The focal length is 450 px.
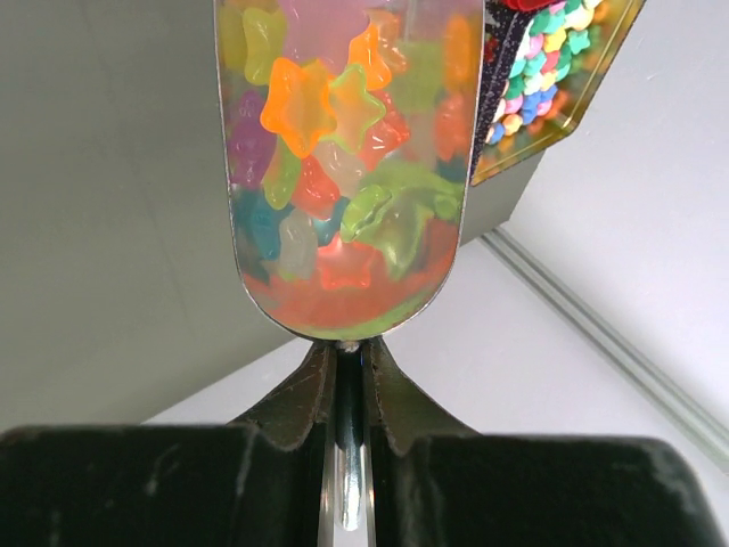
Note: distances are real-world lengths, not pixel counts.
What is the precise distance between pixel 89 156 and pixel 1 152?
0.124ft

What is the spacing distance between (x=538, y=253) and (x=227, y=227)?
0.541 m

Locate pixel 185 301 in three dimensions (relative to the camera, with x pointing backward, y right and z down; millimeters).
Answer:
(-382, -154, 21)

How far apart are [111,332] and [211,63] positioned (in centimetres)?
22.6

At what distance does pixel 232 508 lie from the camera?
3.0 centimetres

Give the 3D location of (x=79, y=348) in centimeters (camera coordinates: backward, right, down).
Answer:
(-34.2, -22.1, 5.5)

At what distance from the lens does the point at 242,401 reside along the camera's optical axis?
0.535 m

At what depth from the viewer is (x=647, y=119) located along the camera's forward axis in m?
0.509

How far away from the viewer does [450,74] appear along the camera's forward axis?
10.6cm

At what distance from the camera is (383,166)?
10.7cm

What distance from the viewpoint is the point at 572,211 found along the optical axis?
641 millimetres

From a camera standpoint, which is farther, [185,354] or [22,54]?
[185,354]

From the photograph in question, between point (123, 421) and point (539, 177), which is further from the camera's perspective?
point (539, 177)

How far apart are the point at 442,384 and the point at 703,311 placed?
337mm

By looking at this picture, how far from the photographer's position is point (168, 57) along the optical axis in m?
0.231

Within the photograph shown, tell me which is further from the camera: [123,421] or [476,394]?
[476,394]

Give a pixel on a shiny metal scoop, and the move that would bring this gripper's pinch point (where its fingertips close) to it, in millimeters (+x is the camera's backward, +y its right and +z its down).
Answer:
(342,308), offset (34, -2, -12)

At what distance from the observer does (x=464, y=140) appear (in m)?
0.113
